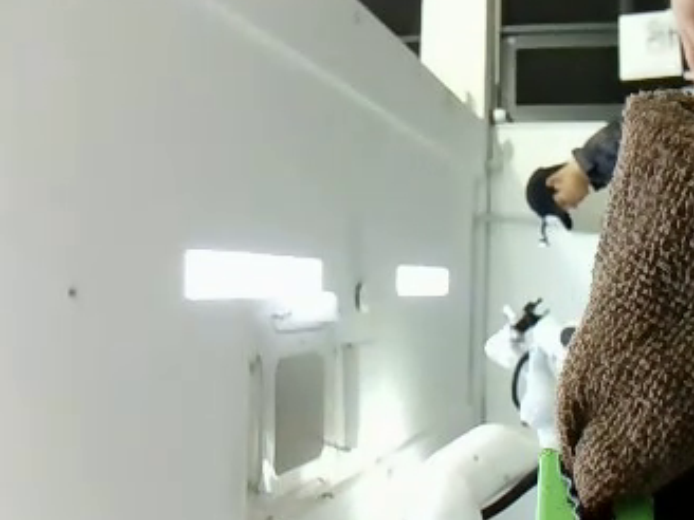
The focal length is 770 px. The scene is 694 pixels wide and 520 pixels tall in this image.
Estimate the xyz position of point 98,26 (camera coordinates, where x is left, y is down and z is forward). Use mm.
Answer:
(757, -693, 2175)

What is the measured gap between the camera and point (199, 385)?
8.779 ft

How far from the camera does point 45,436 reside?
1973 millimetres

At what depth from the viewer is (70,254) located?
2.111 meters

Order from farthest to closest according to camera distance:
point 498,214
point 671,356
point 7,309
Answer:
point 498,214, point 7,309, point 671,356

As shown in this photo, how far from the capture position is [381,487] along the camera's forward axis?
13.603ft

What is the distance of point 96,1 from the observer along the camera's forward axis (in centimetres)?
215.3

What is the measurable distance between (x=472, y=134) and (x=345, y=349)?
9.016ft

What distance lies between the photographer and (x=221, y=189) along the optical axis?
2817 millimetres

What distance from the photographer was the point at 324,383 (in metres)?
3.573

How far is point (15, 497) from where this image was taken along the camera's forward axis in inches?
72.61

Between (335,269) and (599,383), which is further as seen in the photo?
(335,269)

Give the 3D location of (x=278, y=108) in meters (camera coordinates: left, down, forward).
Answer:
(0.296, -0.633, 3.201)

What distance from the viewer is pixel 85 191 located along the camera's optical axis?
2.165 m

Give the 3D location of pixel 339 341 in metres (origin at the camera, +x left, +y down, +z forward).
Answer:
(0.040, 0.392, 3.714)

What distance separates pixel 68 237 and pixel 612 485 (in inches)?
85.07

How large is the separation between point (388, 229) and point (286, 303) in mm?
1217

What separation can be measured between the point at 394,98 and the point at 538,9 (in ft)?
8.186

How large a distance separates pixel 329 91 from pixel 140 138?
1.471 m

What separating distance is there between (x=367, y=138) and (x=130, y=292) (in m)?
2.064

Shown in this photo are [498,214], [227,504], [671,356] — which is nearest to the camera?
[671,356]

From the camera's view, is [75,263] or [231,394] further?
[231,394]

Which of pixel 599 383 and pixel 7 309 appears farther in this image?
pixel 7 309
